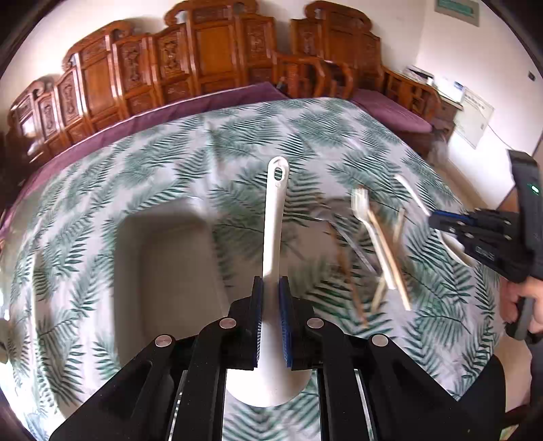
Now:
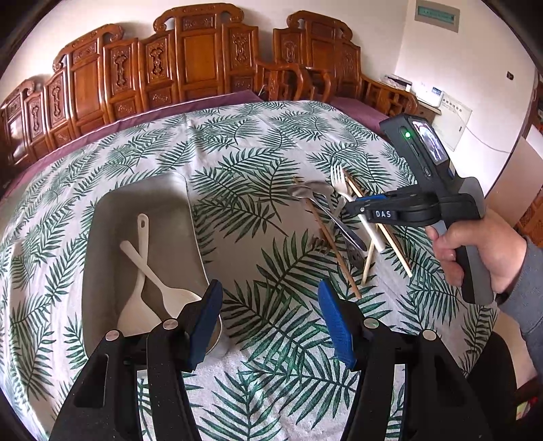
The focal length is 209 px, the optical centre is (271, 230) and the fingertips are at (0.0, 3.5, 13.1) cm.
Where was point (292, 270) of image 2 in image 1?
[307, 297]
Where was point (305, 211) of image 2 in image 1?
[324, 233]
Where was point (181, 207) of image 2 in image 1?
[200, 228]
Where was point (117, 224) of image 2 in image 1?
[138, 245]
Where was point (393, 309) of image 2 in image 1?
[398, 335]
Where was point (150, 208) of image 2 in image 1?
[170, 228]
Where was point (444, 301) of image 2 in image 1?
[449, 327]
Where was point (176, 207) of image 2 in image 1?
[196, 227]
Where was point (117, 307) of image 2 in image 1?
[142, 327]
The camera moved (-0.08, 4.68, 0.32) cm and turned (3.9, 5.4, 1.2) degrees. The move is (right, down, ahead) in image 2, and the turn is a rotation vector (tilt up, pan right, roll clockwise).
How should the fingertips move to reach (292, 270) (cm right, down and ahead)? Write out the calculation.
Same point in image 1: (307, 297)
Lens distortion: small
Without the rotation = (307, 297) rotated by (-3.9, -5.4, -1.2) degrees = (289, 312)
Disparity in y = 312 − 270 = 42 px
Pixels from centre = 312 − 230 = 82 px
Depth = (focal length × move down − pixels from centre × move ahead) / disparity = (209 × 4.68 − 82 × 0.32) / 42 = (978.12 − 26.24) / 42 = 951.88 / 42 = 22.7 cm
Right of the camera = (x − centre x) × depth / focal length = (292 − 271) × 22.7 / 209 = 2.3 cm
Down from the camera = (y − centre y) × depth / focal length = (270 − 230) × 22.7 / 209 = 4.3 cm
From the fingertips = (right, down, depth) − fingertips = (2.3, 4.3, 22.7) − (0.0, 3.5, 13.1) = (2.3, 0.8, 9.6) cm
Between the fingers? no
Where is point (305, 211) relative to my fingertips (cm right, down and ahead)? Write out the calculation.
Same point in image 1: (324, 233)
Lens distortion: small
Without the rotation = (324, 233) rotated by (-3.9, -5.4, -1.2) degrees = (304, 246)
Disparity in y = 246 − 211 = 35 px
Pixels from centre = 246 − 230 = 16 px
Depth = (focal length × move down − pixels from centre × move ahead) / disparity = (209 × 4.68 − 16 × 0.32) / 35 = (978.12 − 5.12) / 35 = 973 / 35 = 27.8 cm
Right of the camera ≈ 4.7 cm
Down from the camera ≈ -2.6 cm
From the fingertips = (right, down, depth) − fingertips = (4.7, -2.6, 27.8) − (0.0, 3.5, 13.1) = (4.7, -6.1, 14.7) cm
Between the fingers? no
